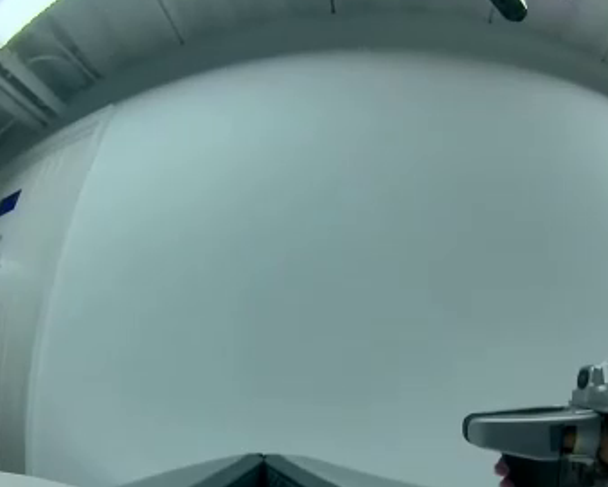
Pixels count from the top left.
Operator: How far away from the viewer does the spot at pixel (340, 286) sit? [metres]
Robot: Around 0.541 m
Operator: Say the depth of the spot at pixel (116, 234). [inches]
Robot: Around 26.5 in
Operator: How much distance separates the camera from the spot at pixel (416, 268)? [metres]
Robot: Around 0.543 m
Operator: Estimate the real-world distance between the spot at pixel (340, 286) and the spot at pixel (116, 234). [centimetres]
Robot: Around 62.7 cm
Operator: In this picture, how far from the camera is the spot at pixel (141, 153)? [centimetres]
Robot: Around 80.5 cm
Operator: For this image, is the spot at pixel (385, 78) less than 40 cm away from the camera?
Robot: No
